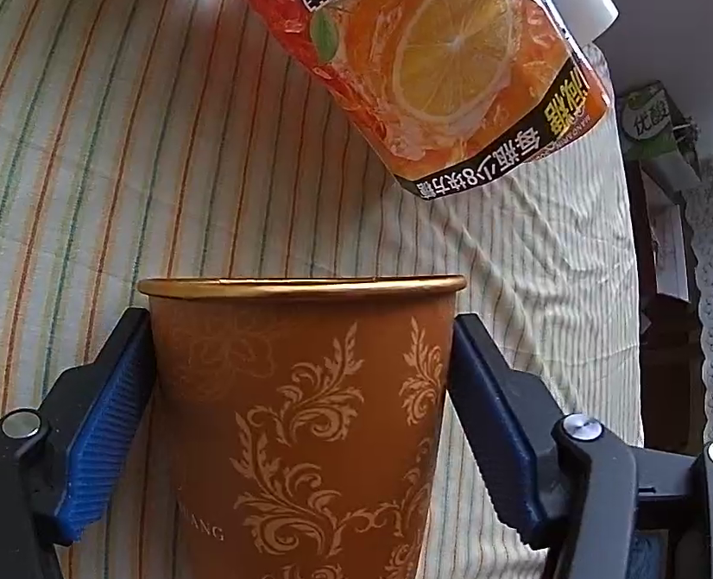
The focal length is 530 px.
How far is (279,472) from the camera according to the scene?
89 millimetres

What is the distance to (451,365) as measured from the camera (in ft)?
0.373

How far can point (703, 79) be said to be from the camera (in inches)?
25.55

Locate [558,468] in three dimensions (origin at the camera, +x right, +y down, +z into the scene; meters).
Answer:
(0.033, 0.031, 0.080)

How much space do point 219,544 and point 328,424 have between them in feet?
0.125

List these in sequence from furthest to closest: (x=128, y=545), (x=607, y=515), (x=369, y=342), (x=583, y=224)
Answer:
(x=583, y=224) > (x=128, y=545) > (x=369, y=342) > (x=607, y=515)

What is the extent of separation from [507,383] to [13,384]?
10.5cm

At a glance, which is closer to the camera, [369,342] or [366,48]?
[369,342]

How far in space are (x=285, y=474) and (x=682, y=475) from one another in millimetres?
70

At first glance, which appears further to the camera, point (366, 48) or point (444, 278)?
point (366, 48)

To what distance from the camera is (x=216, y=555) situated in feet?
0.326

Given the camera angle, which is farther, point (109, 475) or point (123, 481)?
point (123, 481)

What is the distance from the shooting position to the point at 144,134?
13.1 centimetres

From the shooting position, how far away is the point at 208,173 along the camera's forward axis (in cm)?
14.4

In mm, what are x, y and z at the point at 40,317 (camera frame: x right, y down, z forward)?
(-73, 9, 109)

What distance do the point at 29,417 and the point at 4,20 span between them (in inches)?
4.01

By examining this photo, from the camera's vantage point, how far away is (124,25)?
0.127 m

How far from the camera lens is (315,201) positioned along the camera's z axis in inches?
6.68

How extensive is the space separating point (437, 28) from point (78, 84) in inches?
3.78

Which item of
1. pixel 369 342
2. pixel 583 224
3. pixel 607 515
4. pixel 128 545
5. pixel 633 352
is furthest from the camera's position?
pixel 633 352

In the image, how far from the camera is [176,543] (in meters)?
0.126

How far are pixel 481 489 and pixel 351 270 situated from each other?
11.7cm

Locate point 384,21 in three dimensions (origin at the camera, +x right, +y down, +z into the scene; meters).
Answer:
(0.008, -0.067, 0.122)
